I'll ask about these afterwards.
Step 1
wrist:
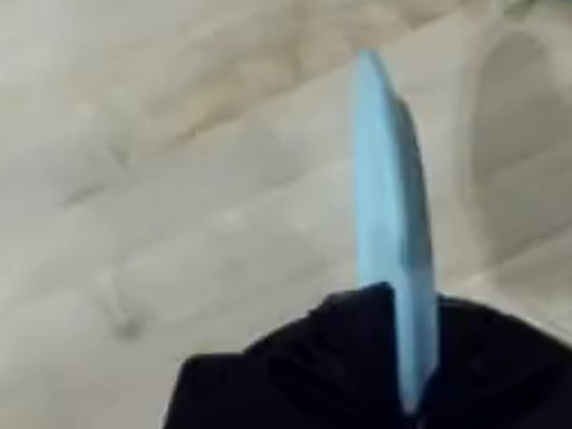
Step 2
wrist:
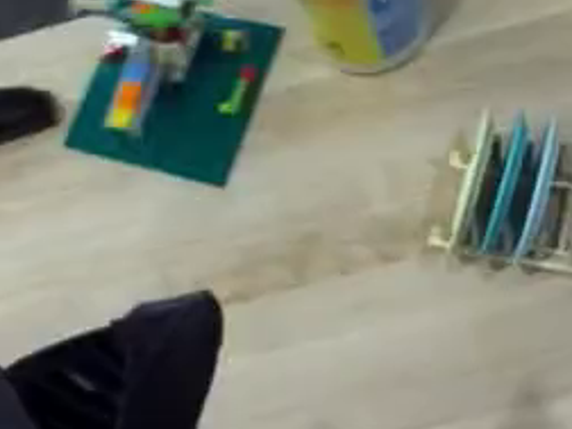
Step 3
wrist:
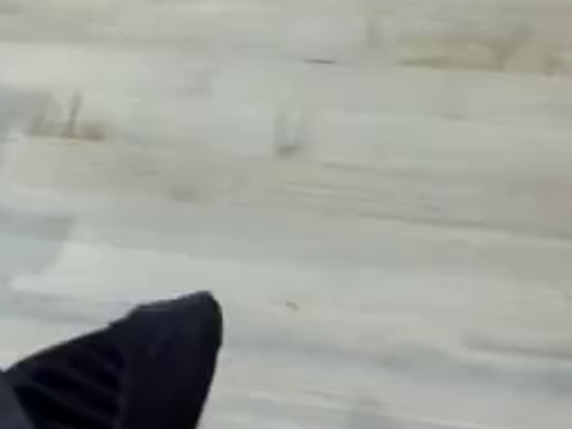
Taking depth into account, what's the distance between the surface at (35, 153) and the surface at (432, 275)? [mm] Approximately 364 mm.
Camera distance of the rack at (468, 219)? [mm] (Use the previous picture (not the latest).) Approximately 588 mm.
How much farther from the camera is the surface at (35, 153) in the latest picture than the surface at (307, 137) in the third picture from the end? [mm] 271 mm.
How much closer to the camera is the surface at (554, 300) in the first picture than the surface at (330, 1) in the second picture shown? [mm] 176 mm.
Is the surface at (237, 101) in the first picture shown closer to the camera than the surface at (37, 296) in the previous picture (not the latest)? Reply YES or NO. YES.
